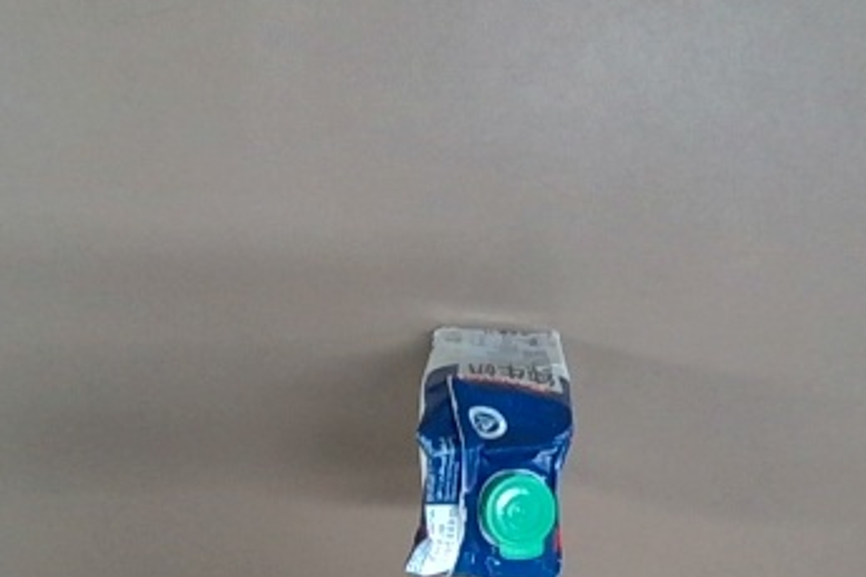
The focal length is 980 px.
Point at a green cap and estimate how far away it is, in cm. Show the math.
Pixel: (518, 515)
Edge pixels: (518, 470), (518, 558)
Size in the image = 558 - 470 = 88 px
Physical size: about 3.6 cm
Depth = focal length * physical size / size in the image = 980 * 3.6 / 88 = 40.1 cm
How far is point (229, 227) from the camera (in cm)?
56.9
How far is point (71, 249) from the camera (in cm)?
57.3
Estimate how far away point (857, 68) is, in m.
0.545
